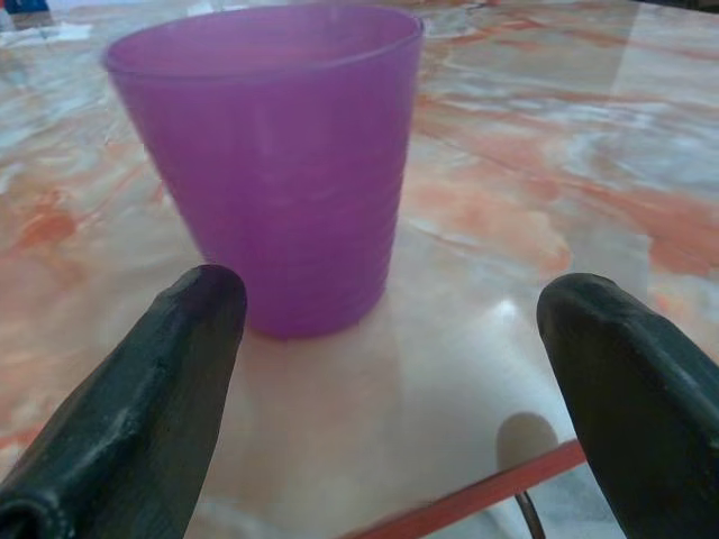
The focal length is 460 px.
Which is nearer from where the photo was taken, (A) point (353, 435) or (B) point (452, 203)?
(A) point (353, 435)

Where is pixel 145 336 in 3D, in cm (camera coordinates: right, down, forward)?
(-3.3, 1.1, 6.9)

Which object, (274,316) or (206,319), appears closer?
(206,319)

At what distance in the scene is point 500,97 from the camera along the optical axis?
0.309 m

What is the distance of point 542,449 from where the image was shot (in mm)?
109

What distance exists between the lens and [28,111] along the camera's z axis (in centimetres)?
32.7

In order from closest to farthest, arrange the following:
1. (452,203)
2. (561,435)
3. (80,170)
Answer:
(561,435)
(452,203)
(80,170)

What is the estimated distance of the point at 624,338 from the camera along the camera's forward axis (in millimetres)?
71

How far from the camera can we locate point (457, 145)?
25.0 centimetres

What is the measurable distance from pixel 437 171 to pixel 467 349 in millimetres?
116

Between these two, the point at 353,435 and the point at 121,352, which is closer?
the point at 121,352

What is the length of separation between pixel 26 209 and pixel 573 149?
0.900 feet

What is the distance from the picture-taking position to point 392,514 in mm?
99

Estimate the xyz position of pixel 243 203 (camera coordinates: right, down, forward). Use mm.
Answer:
(-27, -13, 103)

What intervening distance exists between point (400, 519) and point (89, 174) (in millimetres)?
234

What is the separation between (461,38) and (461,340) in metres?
0.404

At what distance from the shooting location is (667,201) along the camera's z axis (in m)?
0.198

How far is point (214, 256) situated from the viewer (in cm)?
12.4

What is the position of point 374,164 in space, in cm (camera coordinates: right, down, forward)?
(0.3, -2.3, 10.7)

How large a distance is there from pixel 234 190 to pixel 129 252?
106 mm

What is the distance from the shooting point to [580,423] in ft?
0.278

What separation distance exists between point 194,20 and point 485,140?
17.2 centimetres

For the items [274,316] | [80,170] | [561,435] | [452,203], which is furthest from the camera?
[80,170]
